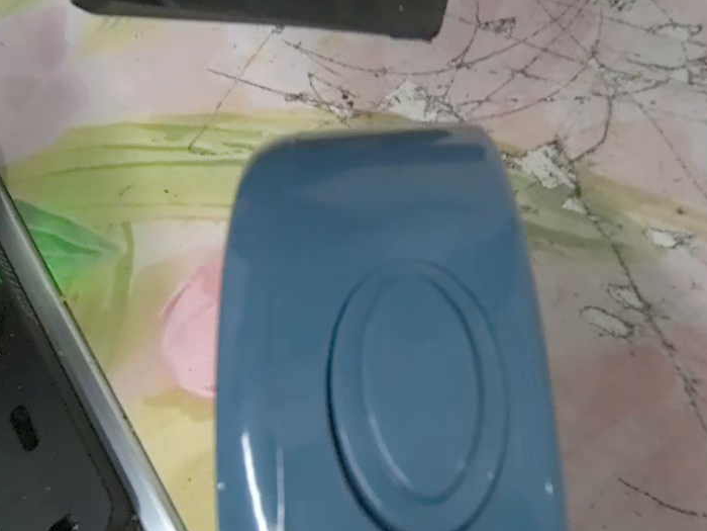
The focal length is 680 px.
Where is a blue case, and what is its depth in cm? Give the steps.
Position in the image: (390, 466)
Edge pixels: (220, 525), (562, 495)
Span in the image = sqrt((562 - 220)**2 + (525 - 495)**2) = 343 px
Real span ~ 3.8 cm
Depth = focal length * real span / span in the image = 680 * 3.8 / 343 = 7.5 cm
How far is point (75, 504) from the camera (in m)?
0.21
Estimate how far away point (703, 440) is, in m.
0.19
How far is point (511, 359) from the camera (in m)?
0.08
